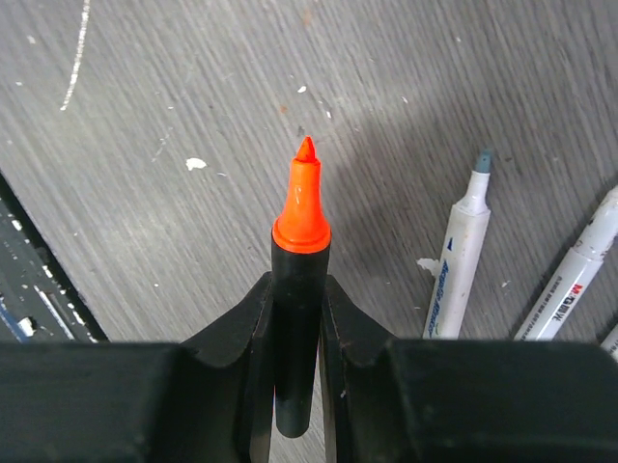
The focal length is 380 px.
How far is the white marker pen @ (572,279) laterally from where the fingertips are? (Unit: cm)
right by 9.1 cm
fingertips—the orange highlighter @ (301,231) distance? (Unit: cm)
5.5 cm
